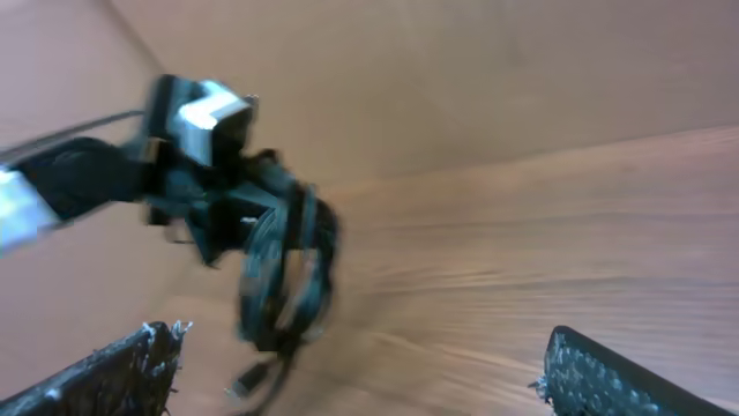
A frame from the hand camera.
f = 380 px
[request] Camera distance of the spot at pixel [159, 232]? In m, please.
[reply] approximately 1.023 metres
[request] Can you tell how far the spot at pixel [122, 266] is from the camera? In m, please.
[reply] approximately 0.938 metres
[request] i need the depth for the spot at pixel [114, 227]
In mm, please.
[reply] approximately 932 millimetres
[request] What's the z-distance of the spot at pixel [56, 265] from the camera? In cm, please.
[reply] approximately 82.7 centimetres
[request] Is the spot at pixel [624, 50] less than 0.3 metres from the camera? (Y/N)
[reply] N
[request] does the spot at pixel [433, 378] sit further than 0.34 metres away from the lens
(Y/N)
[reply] Y
